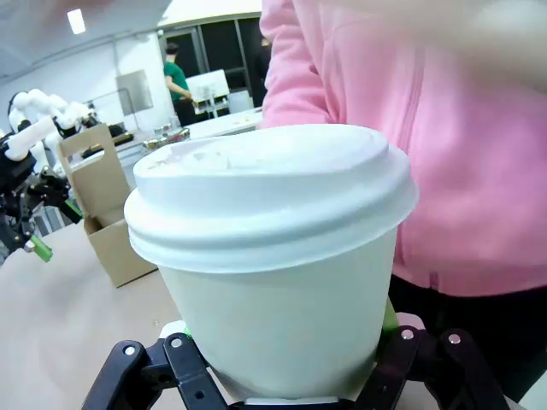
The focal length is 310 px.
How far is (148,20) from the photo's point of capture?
15.029 feet

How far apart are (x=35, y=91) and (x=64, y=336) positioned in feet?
6.398

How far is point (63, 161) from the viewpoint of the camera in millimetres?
384

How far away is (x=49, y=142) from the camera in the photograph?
2141mm

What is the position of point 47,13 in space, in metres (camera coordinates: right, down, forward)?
(-2.871, -2.527, 2.573)

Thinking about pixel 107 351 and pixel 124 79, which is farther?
pixel 124 79

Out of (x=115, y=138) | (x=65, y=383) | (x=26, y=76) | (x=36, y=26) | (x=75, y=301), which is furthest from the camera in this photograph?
(x=26, y=76)

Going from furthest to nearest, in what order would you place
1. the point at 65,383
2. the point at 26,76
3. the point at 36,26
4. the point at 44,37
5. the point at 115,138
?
the point at 26,76, the point at 44,37, the point at 36,26, the point at 115,138, the point at 65,383

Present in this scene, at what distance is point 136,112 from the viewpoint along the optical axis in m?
5.569

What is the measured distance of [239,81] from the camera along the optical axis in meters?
6.226

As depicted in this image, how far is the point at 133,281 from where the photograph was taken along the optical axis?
426 millimetres

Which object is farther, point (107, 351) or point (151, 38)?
point (151, 38)

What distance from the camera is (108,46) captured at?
4.886m

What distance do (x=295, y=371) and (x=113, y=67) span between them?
21.468ft

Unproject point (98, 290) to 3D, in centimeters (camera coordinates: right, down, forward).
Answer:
(-26.8, 12.1, 41.6)

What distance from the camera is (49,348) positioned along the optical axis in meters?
0.305

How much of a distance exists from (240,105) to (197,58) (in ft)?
7.205

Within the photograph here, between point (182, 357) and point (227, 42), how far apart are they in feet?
22.748

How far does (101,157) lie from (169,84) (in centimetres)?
391.4

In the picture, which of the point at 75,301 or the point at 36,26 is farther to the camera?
the point at 36,26

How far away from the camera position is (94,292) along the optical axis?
0.413m

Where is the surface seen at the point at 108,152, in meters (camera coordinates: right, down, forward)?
(-0.259, -0.094, 0.438)

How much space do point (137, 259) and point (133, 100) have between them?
20.025 feet
